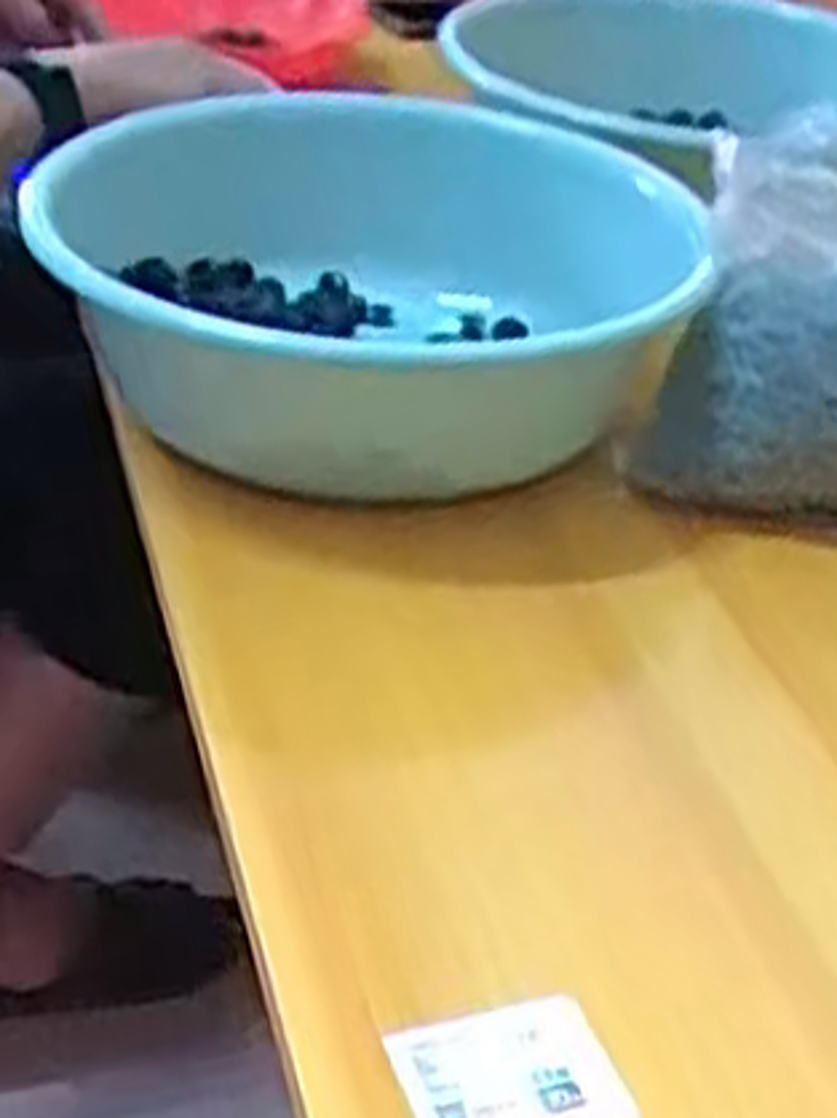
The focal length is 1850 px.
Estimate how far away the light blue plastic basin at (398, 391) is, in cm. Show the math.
Endpoints: (22, 234), (713, 234)
Actual span ≈ 32.2 cm
Span in the image = 713 − 22 = 691 px
Distance = focal length × actual span / span in the image = 1850 × 32.2 / 691 = 86.2 cm
